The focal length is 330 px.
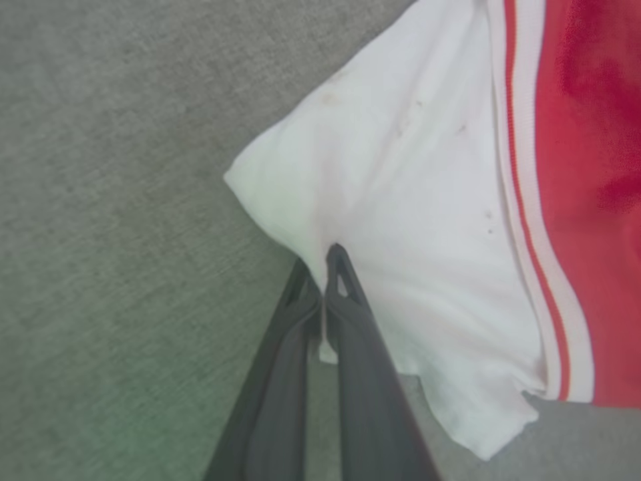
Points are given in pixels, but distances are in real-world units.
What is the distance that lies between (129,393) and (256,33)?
0.10m

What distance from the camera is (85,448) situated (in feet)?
0.28

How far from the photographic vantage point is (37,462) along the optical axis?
84mm

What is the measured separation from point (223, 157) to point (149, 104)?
23mm

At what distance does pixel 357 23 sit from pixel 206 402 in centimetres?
11.8

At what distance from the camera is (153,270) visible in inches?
3.44

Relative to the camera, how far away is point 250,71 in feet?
0.30

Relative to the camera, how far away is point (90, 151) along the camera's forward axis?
0.08 meters

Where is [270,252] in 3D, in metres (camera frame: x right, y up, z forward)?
(-0.014, -0.003, 0.092)

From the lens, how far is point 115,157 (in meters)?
0.09

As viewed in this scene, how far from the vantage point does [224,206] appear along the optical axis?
9.0 centimetres

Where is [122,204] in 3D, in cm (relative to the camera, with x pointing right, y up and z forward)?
(-5.1, 0.9, 8.5)

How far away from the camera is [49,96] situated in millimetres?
82

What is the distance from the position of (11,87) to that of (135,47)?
0.03 meters

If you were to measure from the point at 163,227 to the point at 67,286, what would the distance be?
2.7 centimetres

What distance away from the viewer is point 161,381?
8.9 centimetres

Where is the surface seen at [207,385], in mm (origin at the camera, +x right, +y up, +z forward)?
(-31, -40, 91)
